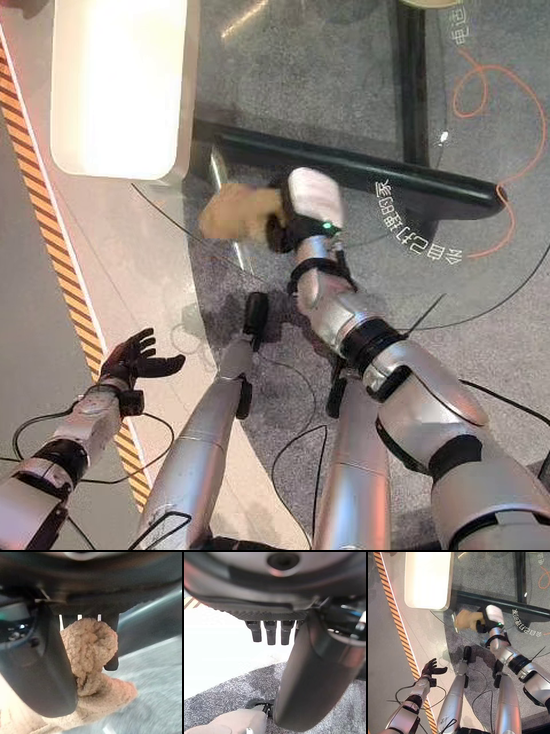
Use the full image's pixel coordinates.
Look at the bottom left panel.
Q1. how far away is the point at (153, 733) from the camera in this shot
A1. 174mm

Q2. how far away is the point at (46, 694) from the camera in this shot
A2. 67mm

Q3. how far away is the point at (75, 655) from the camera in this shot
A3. 82mm

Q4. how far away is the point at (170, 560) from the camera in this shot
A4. 49mm

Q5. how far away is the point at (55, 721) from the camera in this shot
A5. 98mm

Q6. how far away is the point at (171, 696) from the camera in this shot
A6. 200mm

